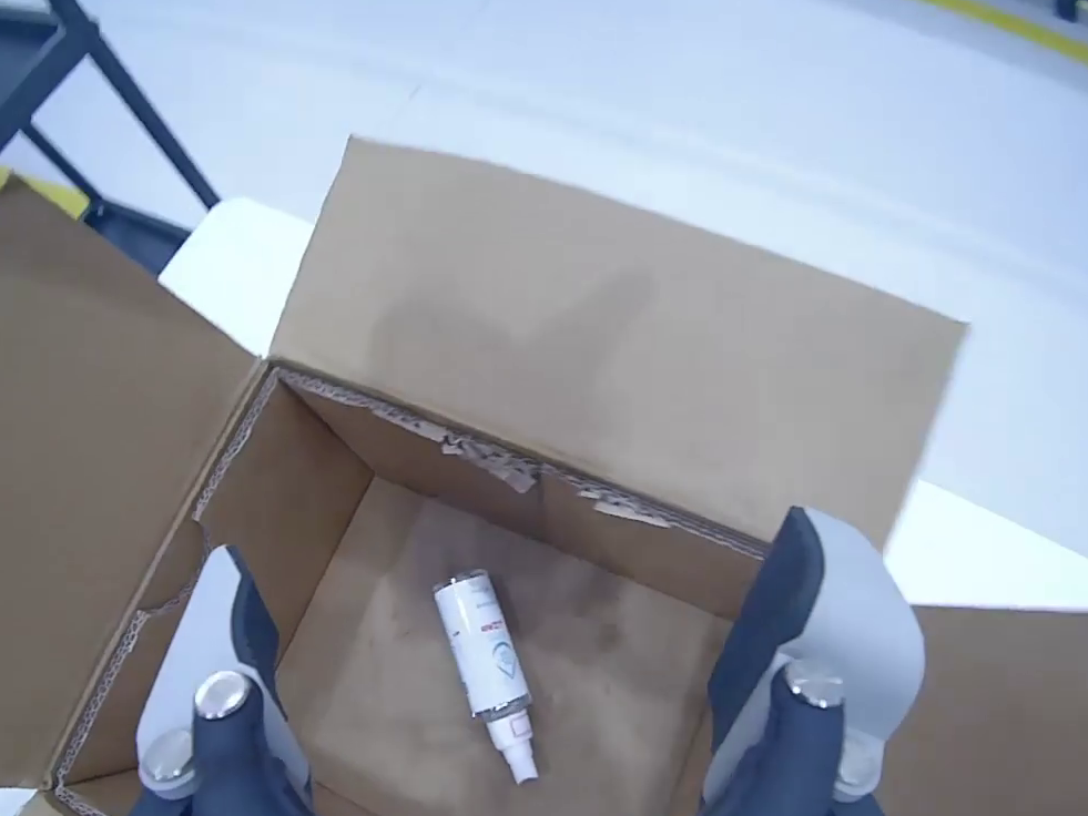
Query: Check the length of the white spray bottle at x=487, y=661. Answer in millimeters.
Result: approx. 135 millimeters
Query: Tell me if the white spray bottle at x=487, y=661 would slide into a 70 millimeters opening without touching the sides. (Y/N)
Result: Y
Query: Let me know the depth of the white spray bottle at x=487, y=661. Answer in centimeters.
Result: approx. 33.7 centimeters
